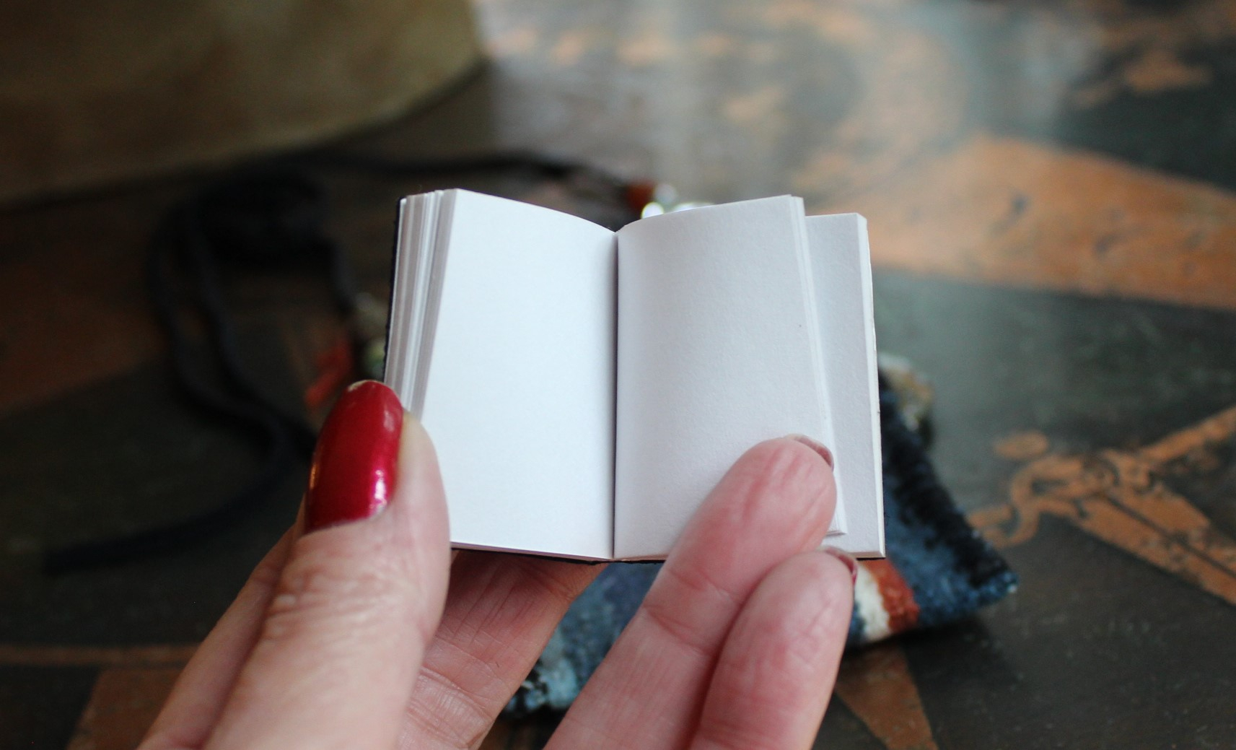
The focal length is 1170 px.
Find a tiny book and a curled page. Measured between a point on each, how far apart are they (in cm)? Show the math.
Tiny book: at (630, 364), depth ≈ 13.9 cm
Curled page: at (708, 357), depth ≈ 13.4 cm
Offset in the image plane ≈ 0.9 cm
Depth offset = 13.9 − 13.4 = 0.5 cm
Total distance = √(offset in the image plane² + depth offset²) = √(0.9² + 0.5²) = 1.0 cm
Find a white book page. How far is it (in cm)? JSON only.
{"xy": [525, 378], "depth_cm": 13.3}
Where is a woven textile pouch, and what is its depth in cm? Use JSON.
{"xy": [884, 588], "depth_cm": 15.7}
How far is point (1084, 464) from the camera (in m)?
0.186
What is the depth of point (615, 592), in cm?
16.6
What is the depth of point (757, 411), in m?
0.133
